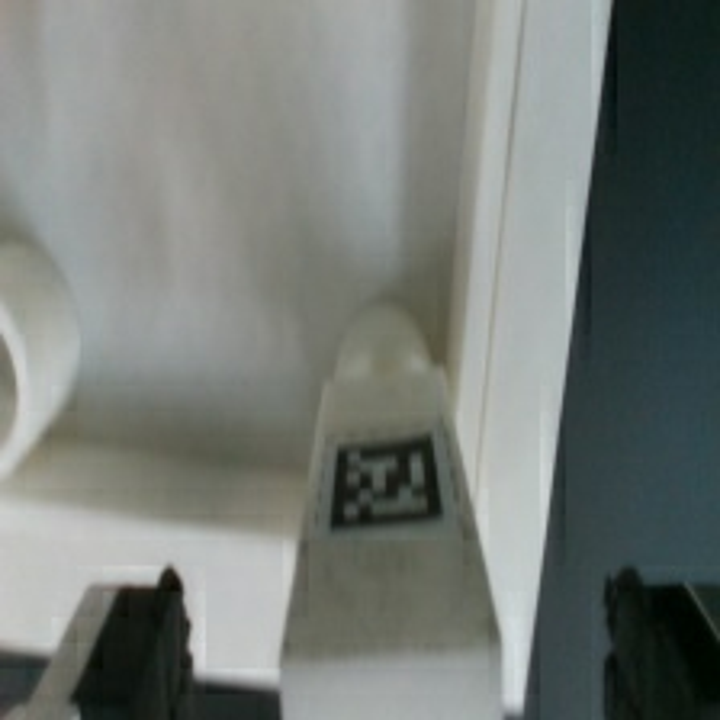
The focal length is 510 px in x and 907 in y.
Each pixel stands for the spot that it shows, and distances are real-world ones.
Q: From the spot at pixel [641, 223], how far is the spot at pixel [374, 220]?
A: 8.3 cm
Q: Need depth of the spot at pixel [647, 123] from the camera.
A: 15.3 cm
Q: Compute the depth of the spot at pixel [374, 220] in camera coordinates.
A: 15.5 cm
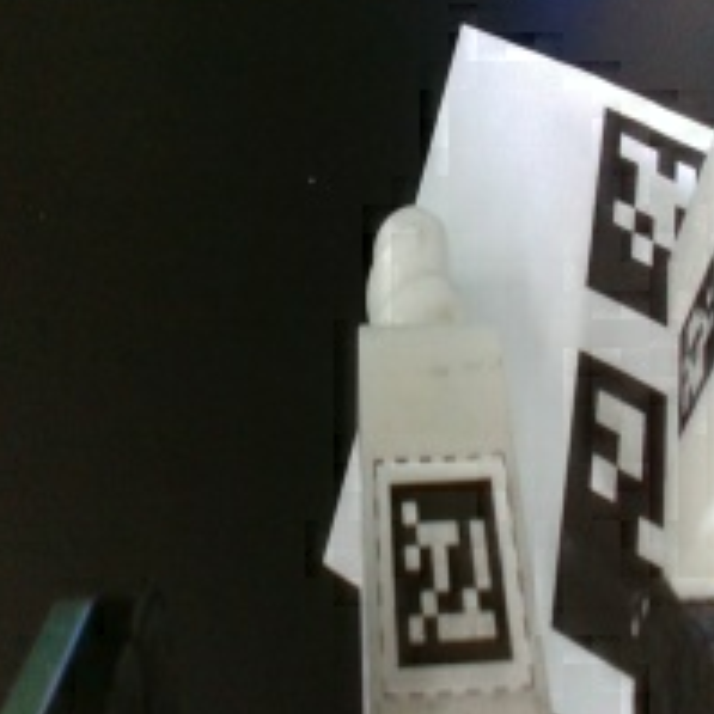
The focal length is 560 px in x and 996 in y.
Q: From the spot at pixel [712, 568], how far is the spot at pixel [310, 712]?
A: 8.5 cm
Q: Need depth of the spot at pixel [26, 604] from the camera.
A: 12.9 cm
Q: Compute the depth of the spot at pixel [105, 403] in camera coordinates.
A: 14.8 cm
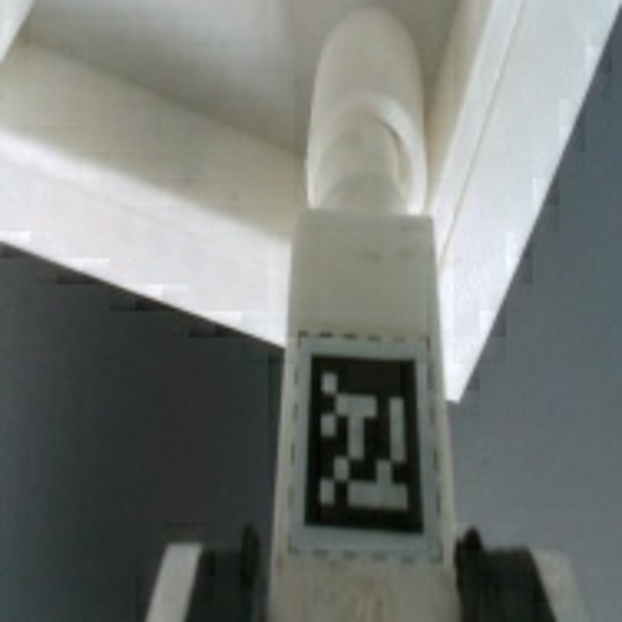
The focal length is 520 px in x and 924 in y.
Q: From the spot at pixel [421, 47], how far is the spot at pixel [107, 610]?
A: 28.4 cm
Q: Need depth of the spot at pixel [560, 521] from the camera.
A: 24.7 cm
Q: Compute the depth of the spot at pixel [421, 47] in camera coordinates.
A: 15.1 cm
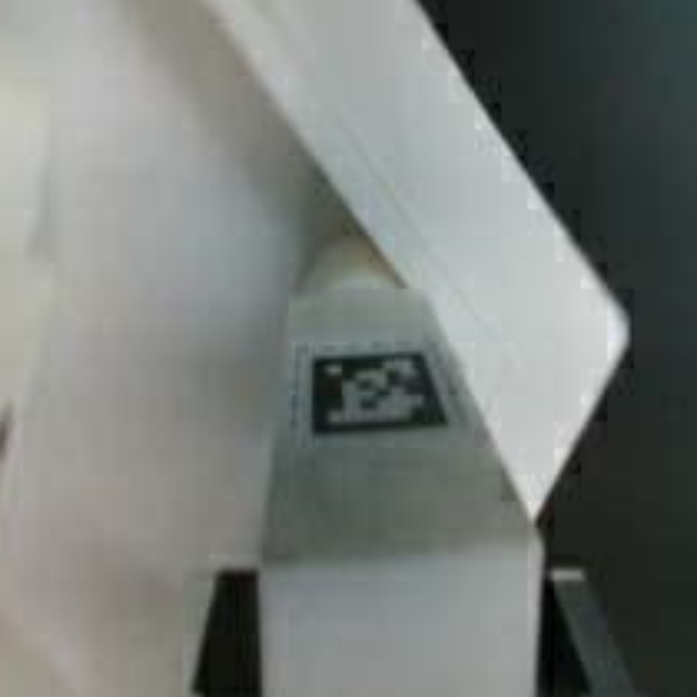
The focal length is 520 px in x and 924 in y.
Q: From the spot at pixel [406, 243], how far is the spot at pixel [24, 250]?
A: 9.4 cm
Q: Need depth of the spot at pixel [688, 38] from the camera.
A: 13.7 cm
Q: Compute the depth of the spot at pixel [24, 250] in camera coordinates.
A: 13.0 cm
